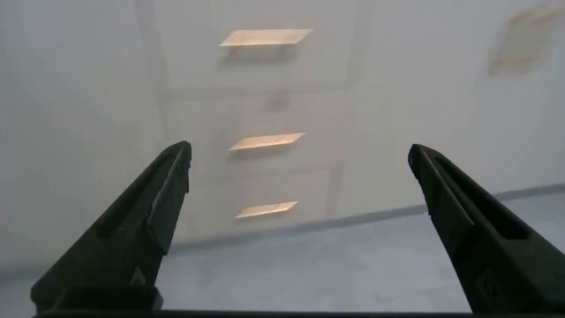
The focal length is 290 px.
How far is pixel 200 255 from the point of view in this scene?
2.962 feet

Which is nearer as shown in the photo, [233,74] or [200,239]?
[233,74]

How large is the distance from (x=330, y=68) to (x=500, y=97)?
52.4 cm

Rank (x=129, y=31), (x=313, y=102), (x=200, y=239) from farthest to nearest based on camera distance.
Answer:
(x=200, y=239) > (x=313, y=102) > (x=129, y=31)

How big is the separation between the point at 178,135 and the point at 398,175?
0.638 meters

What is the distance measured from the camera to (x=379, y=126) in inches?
29.57

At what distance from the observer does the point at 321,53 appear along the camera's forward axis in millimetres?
604

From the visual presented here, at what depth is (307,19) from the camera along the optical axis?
55.8 cm

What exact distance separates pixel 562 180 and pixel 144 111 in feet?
4.937

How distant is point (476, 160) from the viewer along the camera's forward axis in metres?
0.929

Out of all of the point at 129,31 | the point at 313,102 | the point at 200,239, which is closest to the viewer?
the point at 129,31

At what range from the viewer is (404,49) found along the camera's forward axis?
0.649m

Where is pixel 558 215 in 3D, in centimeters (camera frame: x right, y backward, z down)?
(103.7, -107.1, 21.2)

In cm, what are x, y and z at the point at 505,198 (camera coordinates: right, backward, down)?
(86.7, -110.6, 15.5)

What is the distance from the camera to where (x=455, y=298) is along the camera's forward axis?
0.821 m

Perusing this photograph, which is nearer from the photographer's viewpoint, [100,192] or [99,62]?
[99,62]

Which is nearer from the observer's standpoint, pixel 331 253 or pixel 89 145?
pixel 89 145

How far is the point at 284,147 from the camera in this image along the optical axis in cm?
71.8

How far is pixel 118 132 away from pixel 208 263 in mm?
484

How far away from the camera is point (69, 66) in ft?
1.670

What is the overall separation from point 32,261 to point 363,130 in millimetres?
929

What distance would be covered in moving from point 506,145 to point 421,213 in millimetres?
353

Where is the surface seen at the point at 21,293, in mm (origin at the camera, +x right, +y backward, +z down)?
(-708, -789, 371)
